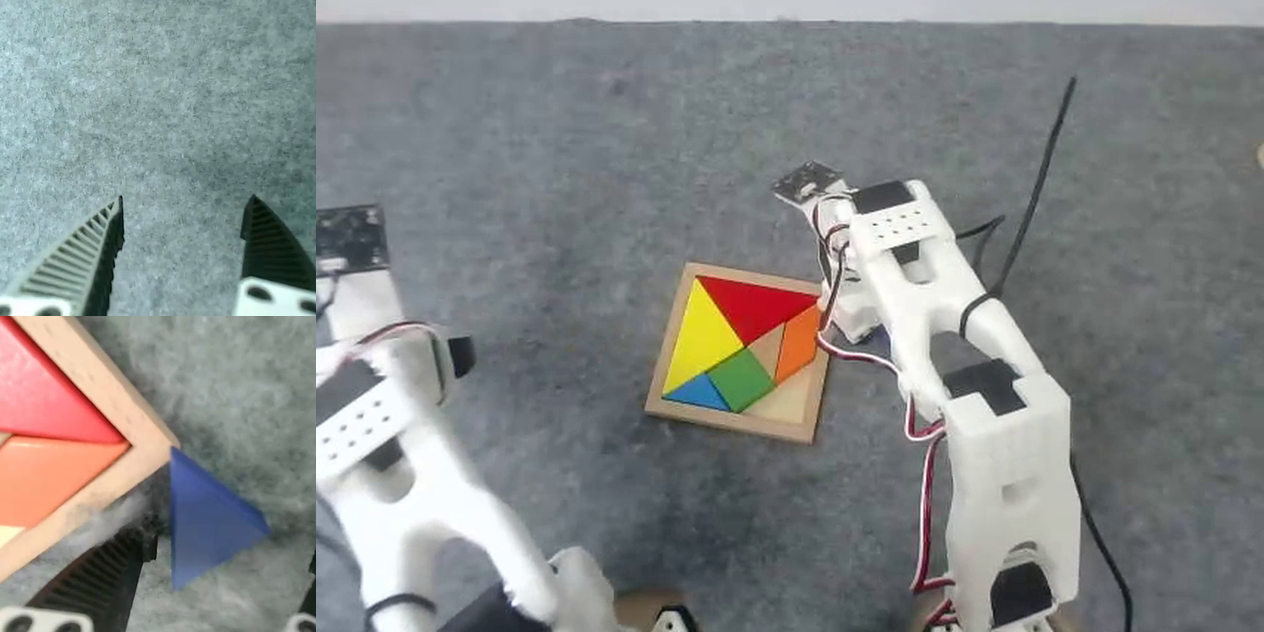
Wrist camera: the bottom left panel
The point at (x=199, y=473) appears at a camera distance of 8.8 cm.
Between the blue triangle at (x=210, y=514) and the point at (x=88, y=523), the one that comes first in depth is the blue triangle at (x=210, y=514).
The point at (x=90, y=486) appears at a camera distance of 9.5 cm.
The distance from the blue triangle at (x=210, y=514) to the point at (x=90, y=486) is 3.9 cm.
Measured from the camera, the point at (x=315, y=507) is 10.3 cm away.
